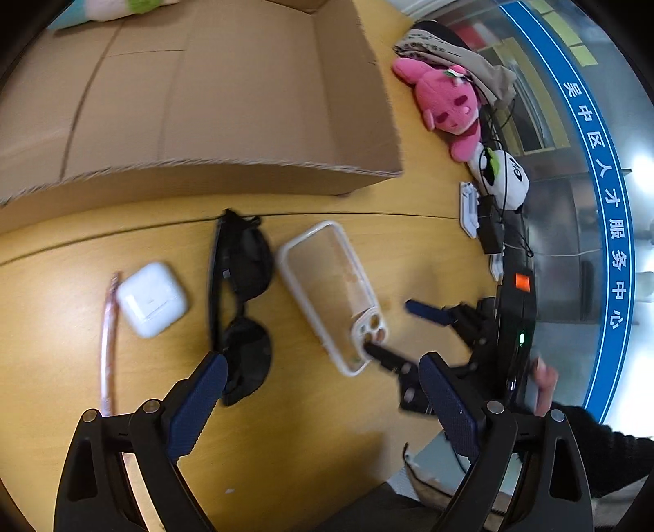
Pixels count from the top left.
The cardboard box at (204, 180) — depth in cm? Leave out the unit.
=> 13.7
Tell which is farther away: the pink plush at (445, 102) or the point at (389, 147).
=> pink plush at (445, 102)
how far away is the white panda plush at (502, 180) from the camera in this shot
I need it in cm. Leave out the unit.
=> 43.5
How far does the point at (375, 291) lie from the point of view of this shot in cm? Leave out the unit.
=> 28.1
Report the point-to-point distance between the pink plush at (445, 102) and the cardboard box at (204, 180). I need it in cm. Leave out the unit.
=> 41.3
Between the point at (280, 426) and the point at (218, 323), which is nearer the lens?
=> point at (218, 323)
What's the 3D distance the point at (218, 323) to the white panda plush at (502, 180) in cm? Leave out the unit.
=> 61.7
